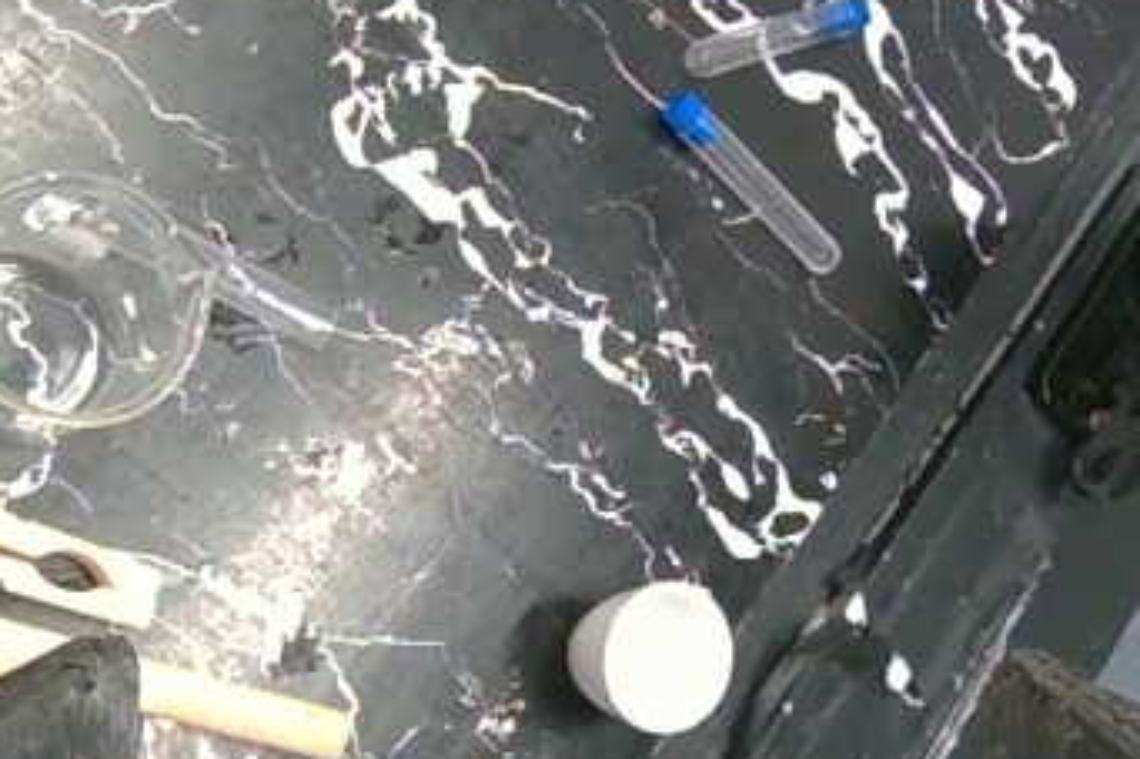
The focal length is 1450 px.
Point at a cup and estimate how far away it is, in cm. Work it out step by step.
Position in the image: (650, 650)
Opposite edges: (570, 658), (730, 658)
Span in pixels = 730 - 570 = 160 px
Real span: about 4.9 cm
Depth = focal length * real span / span in pixels = 1450 * 4.9 / 160 = 44.4 cm
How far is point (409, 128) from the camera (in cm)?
44.2
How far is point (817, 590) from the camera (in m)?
0.525
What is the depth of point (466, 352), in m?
0.448
